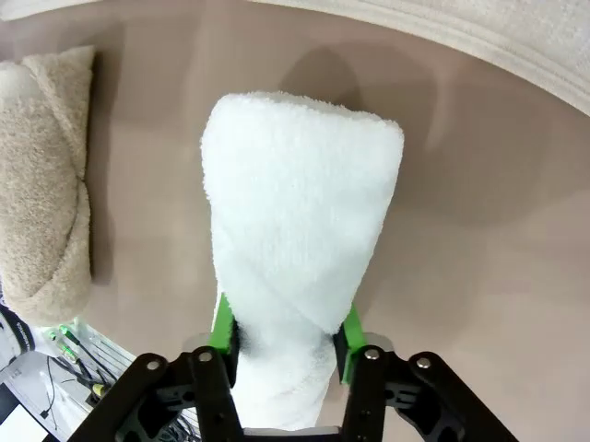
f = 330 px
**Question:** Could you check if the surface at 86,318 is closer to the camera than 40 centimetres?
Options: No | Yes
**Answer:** Yes

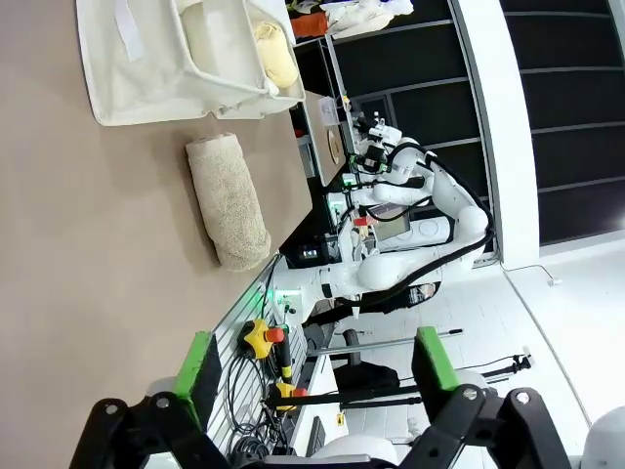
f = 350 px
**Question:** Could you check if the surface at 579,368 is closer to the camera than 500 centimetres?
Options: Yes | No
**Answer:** Yes

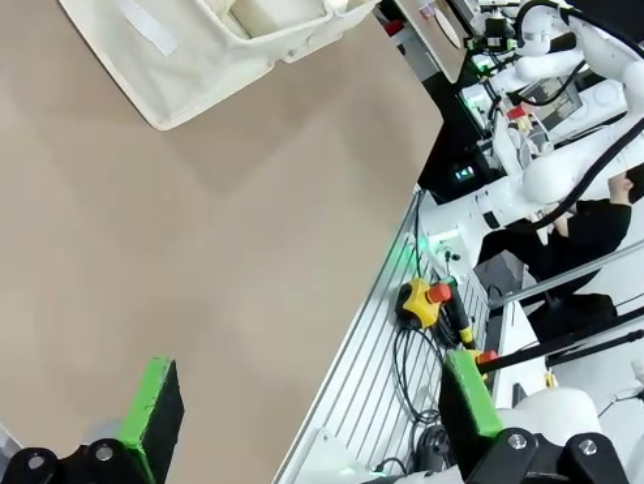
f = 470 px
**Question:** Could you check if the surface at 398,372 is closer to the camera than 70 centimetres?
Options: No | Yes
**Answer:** No

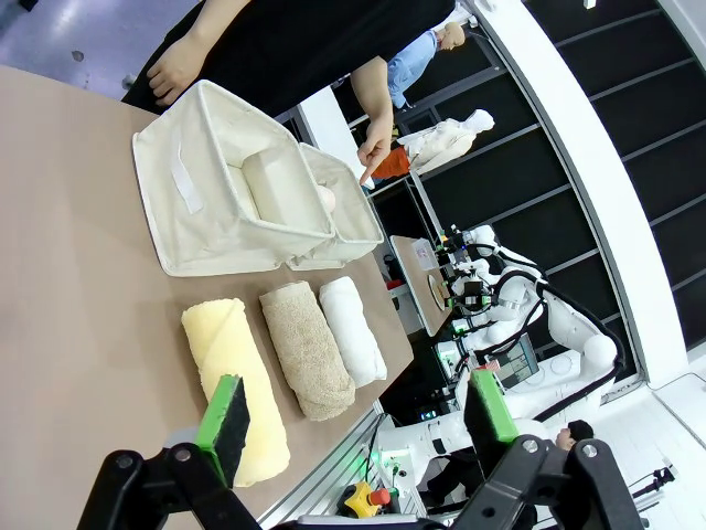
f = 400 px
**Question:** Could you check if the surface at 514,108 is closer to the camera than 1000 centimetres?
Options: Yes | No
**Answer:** Yes

